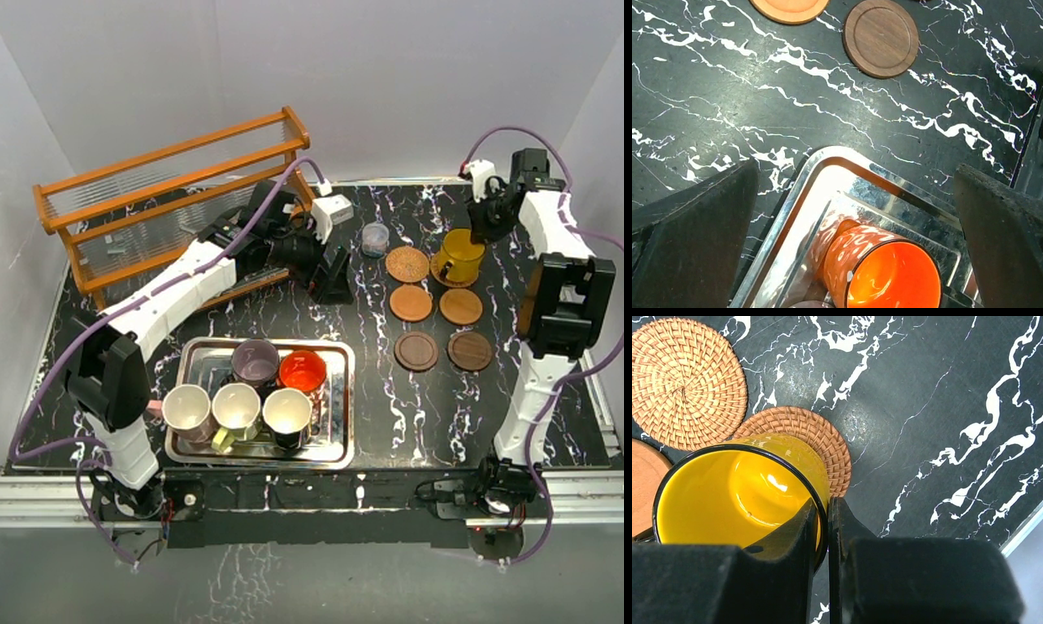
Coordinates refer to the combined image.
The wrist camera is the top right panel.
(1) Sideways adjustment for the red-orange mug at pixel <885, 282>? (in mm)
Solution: 30 millimeters right.
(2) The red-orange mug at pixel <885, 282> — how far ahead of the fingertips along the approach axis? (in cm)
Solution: Approx. 1.4 centimeters.
